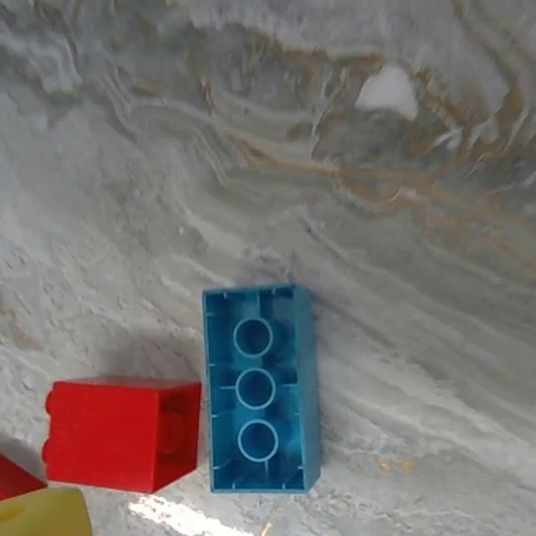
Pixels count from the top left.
Going left to right through the image, is the red brick at column 121, row 433 the first of the blue brick at column 261, row 387 and the red brick at column 121, row 433 you would count?
Answer: yes
If you cropped inward from the left edge of this photo, which would be cut off first, the blue brick at column 261, row 387 or the red brick at column 121, row 433?
Answer: the red brick
